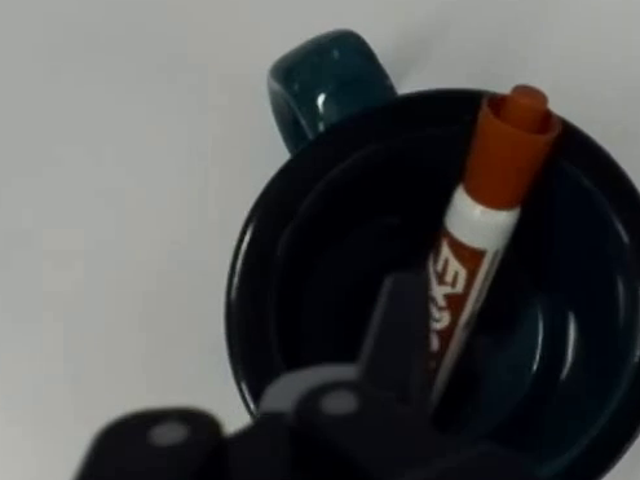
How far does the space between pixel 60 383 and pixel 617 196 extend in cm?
17.5

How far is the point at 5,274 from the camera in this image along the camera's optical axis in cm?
30.5

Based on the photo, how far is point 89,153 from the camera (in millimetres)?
312

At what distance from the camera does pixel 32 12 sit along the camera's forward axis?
12.56 inches

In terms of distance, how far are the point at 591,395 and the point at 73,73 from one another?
192 millimetres

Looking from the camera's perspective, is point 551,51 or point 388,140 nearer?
point 388,140

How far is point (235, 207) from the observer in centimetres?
31.1

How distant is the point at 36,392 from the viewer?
30.0 cm

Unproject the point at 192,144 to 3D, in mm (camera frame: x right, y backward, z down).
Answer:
(-39, -314, -31)

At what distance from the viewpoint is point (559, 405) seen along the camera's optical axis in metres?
0.233

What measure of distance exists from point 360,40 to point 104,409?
135 mm

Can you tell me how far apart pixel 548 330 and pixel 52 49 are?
179mm

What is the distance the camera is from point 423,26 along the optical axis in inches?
12.70

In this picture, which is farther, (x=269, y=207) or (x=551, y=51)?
(x=551, y=51)

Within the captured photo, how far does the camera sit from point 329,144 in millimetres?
220

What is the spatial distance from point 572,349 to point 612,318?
0.075ft

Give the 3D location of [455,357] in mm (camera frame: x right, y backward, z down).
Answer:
(35, -243, 30)

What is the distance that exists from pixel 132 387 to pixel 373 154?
122 millimetres

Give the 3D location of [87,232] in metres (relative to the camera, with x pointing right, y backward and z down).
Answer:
(-0.069, -0.308, -0.003)

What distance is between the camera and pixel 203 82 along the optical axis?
1.040ft

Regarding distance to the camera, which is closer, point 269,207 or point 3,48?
point 269,207
